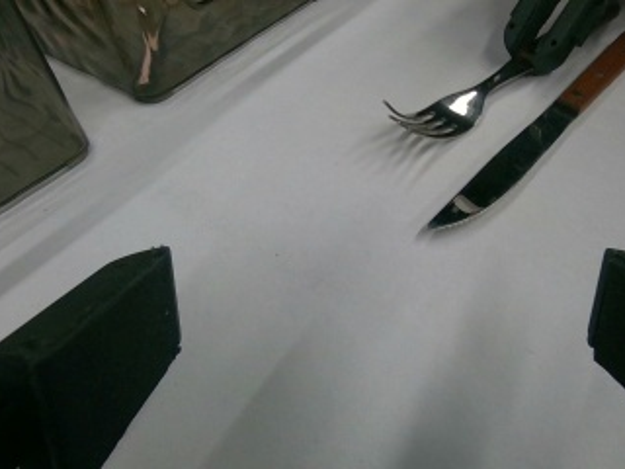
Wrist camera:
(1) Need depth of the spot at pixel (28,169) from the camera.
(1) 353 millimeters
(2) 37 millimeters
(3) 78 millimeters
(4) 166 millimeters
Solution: 4
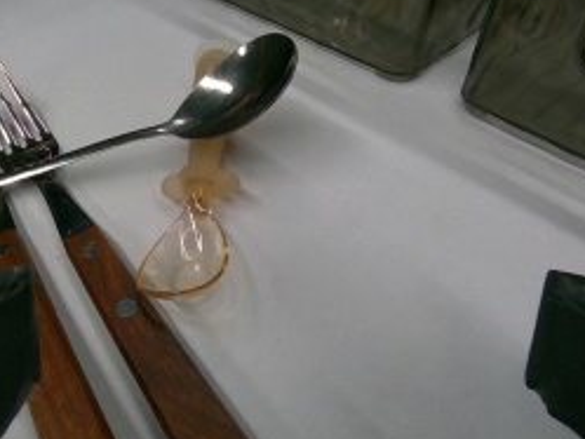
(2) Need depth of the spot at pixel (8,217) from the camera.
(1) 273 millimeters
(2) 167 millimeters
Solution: 2
